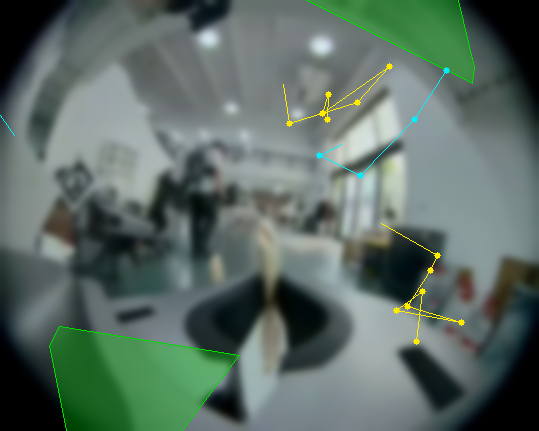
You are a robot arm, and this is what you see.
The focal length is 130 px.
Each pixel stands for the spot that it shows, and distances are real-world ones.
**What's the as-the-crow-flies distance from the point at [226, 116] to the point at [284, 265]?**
23.6 ft.

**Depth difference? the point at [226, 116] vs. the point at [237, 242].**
9.0 ft.

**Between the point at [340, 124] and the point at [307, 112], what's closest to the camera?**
The point at [340, 124].

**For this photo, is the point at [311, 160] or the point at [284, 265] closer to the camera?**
The point at [284, 265].

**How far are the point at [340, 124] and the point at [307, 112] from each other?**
5.6 ft.

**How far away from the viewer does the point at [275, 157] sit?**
19.4 ft.

